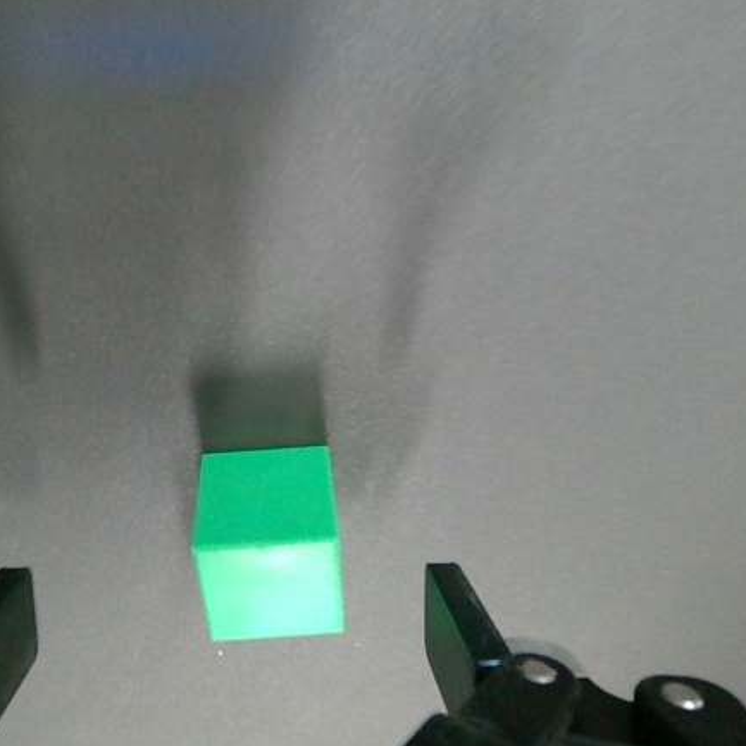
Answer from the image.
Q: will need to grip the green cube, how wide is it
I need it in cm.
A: About 3.4 centimetres, judging by the image.
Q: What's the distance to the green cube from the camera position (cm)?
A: Estimated at 15.6 centimetres.
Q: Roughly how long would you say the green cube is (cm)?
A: Probably 4.8 centimetres.
